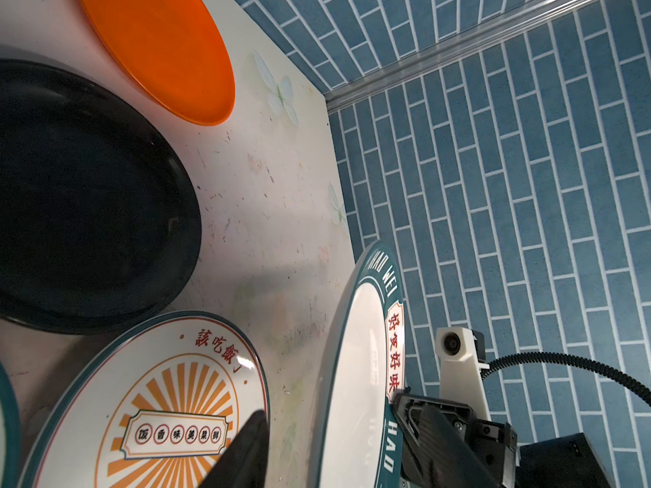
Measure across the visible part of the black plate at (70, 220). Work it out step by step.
Physical size: about 14.7 cm
Edge pixels: (70, 72), (70, 332)
Apparent size = 332 - 72 = 260 px
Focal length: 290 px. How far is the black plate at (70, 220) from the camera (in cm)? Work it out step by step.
Depth = focal length * physical size / apparent size = 290 * 14.7 / 260 = 16.4 cm
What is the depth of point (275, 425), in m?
0.32
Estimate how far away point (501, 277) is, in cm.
61.7
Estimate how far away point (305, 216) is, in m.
0.48
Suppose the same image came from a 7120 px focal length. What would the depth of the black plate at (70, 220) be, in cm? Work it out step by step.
Depth = focal length * physical size / apparent size = 7120 * 14.7 / 260 = 402.6 cm
